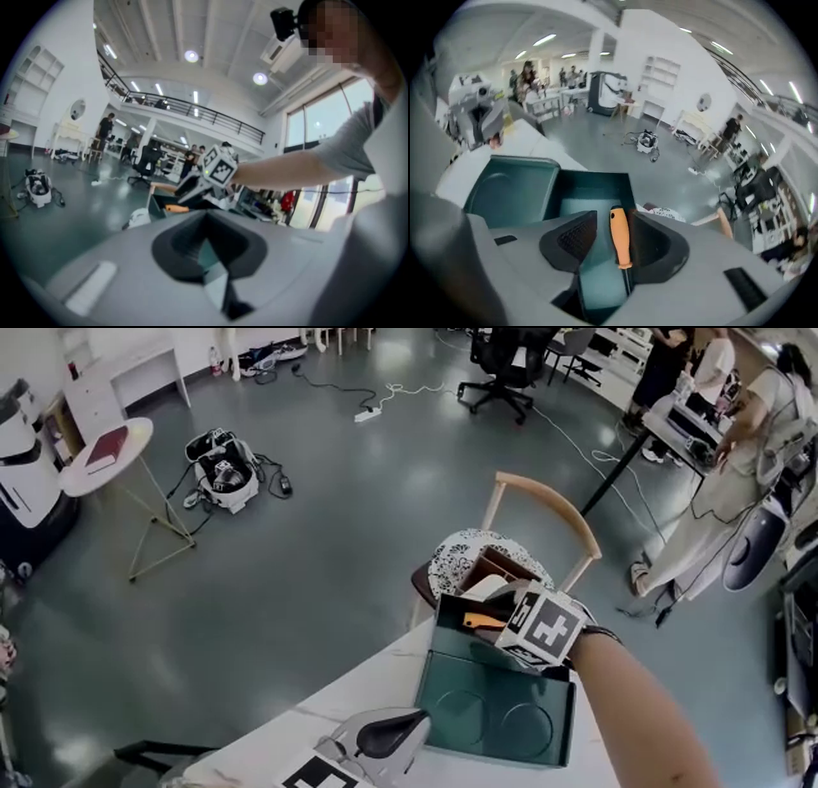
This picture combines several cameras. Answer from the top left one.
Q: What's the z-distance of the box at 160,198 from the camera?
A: 0.285 metres.
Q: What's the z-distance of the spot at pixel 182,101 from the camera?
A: 3.958 metres.
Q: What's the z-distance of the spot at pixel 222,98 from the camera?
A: 4.243 metres.
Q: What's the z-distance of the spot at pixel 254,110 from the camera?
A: 4.335 metres.
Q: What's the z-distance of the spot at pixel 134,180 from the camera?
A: 2.202 metres.
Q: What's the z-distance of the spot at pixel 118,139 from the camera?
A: 6.011 metres.
